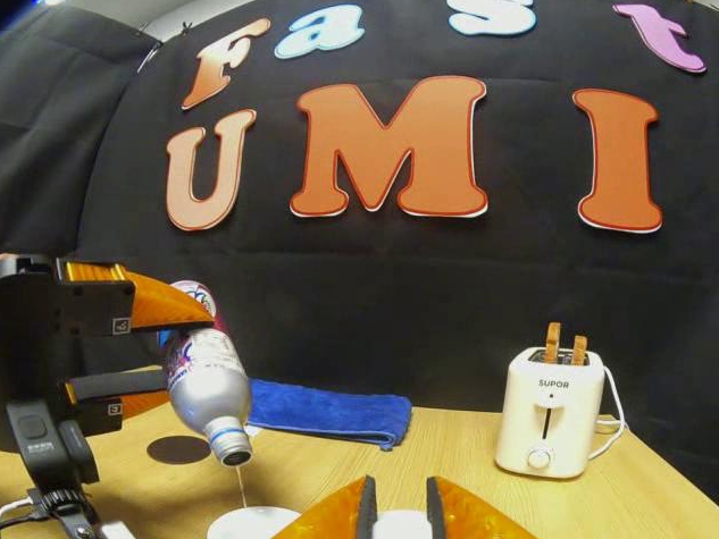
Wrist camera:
(1) What's the 3D distance the white teacup at [244, 530] to the wooden table at [642, 522]?
1. 62.9 cm
2. 38.7 cm
Solution: 2
(2) Between the white toaster at [549, 414] and point [348, 70], what's closest to the camera?
1. the white toaster at [549, 414]
2. point [348, 70]
Solution: 1
(3) Camera-to-point [390, 158] range?
1. 62.6 cm
2. 40.2 cm
Solution: 1
(4) what's the real distance the white toaster at [549, 414] to the folded blue cloth at [332, 412]
1. 22.6 cm
2. 36.8 cm
Solution: 2
